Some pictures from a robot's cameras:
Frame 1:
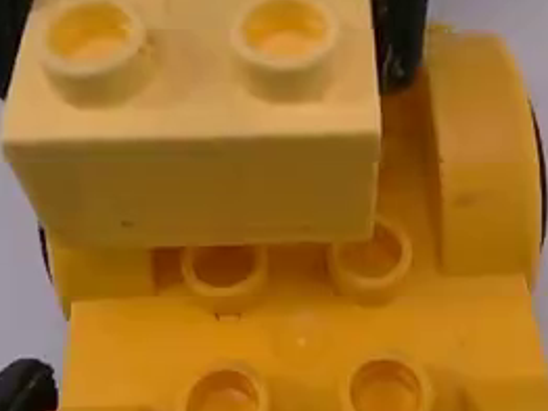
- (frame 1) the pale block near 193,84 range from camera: 7.3 centimeters
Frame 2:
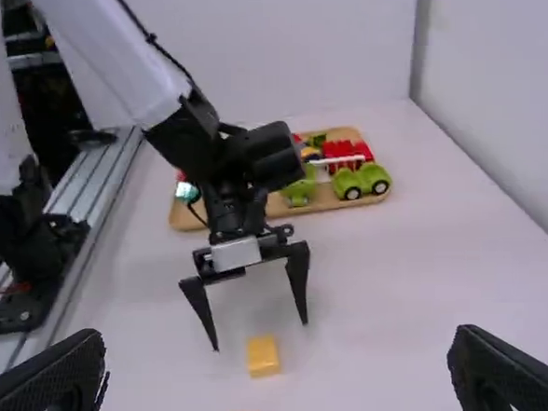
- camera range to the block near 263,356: 39.2 centimeters
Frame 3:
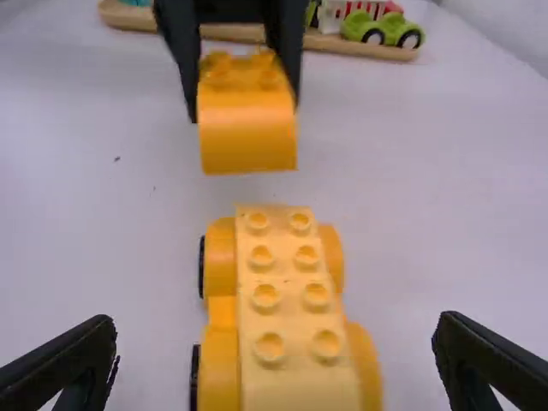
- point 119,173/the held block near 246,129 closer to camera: the held block near 246,129
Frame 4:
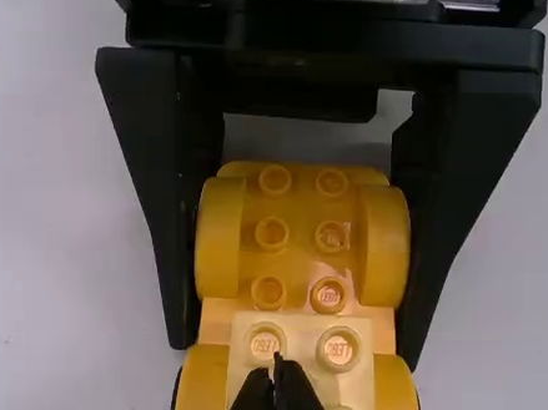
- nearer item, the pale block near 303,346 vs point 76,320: the pale block near 303,346
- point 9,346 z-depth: 14.2 centimeters
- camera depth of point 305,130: 17.9 centimeters
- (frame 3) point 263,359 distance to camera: 9.1 centimeters
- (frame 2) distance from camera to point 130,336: 45.9 centimeters
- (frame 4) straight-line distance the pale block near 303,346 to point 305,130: 9.1 centimeters
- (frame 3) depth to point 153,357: 12.7 centimeters
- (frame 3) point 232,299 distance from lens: 12.4 centimeters
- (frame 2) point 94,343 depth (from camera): 9.1 centimeters
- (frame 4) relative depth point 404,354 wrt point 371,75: 2.2 centimeters
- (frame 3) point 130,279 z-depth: 15.0 centimeters
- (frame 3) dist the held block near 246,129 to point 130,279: 9.1 centimeters
